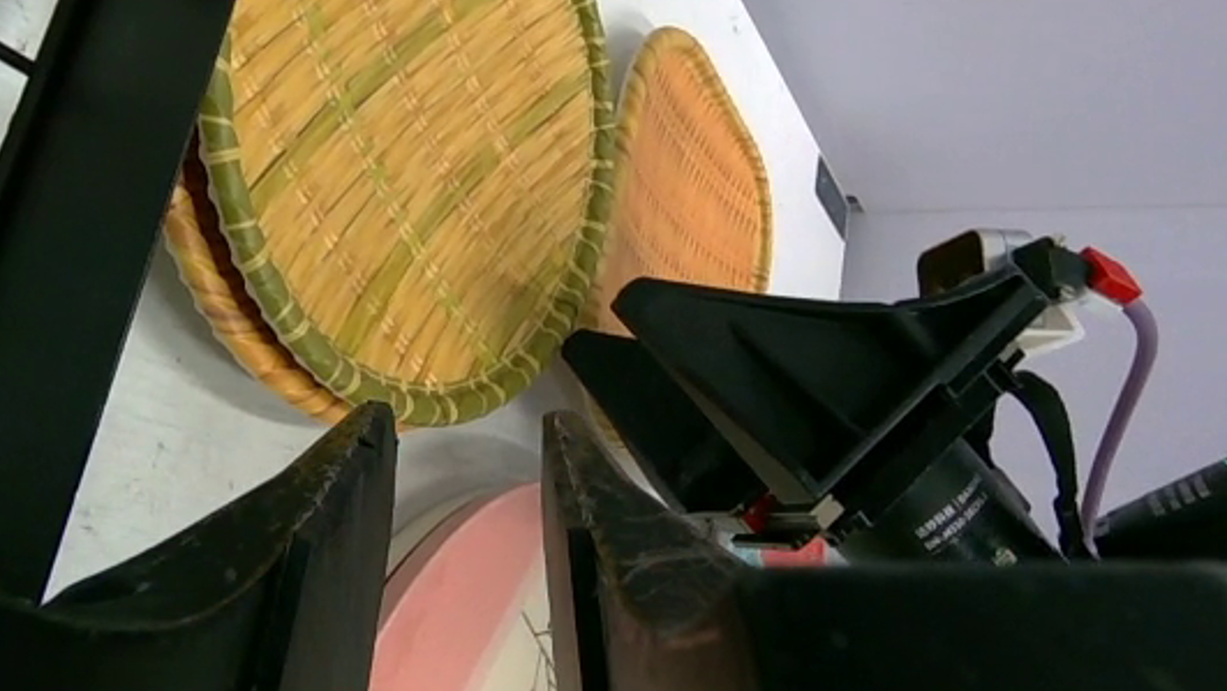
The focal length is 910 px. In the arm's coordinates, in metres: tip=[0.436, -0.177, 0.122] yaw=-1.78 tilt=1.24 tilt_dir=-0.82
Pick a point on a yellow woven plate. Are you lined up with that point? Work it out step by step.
Yellow woven plate: at (195, 241)
Spot straight below the gripper: (79, 398)
Gap right in the image ≈ 0.011 m
Gap up in the image ≈ 0.035 m
Image right, in the arm's axes = (cos(yaw), sin(yaw)) = (cos(-1.78), sin(-1.78)) = (-0.208, -0.978)
Image up, in the arm's axes = (-sin(yaw), cos(yaw)) = (0.978, -0.208)
Move = gap right × image right + gap up × image up = 0.011 × (-0.208, -0.978) + 0.035 × (0.978, -0.208) = (0.032, -0.018) m
Target = tip + move = (0.436, -0.177) + (0.032, -0.018) = (0.468, -0.195) m
Distance to move = √(0.032² + (-0.018)²) = 0.037 m
Lined up (within 0.02 m)? 0.037 ≥ 0.02, so no
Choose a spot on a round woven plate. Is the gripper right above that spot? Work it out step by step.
Round woven plate: at (410, 114)
Spot straight below the gripper: (79, 398)
Gap right in the image ≈ 0.089 m
Gap up in the image ≈ 0.078 m
Image right, in the arm's axes = (cos(yaw), sin(yaw)) = (cos(-1.78), sin(-1.78)) = (-0.208, -0.978)
Image up, in the arm's axes = (-sin(yaw), cos(yaw)) = (0.978, -0.208)
Move = gap right × image right + gap up × image up = 0.089 × (-0.208, -0.978) + 0.078 × (0.978, -0.208) = (0.058, -0.103) m
Target = tip + move = (0.436, -0.177) + (0.058, -0.103) = (0.494, -0.280) m
Distance to move = √(0.058² + (-0.103)²) = 0.118 m
Lined up (within 0.02 m)? 0.118 ≥ 0.02, so no
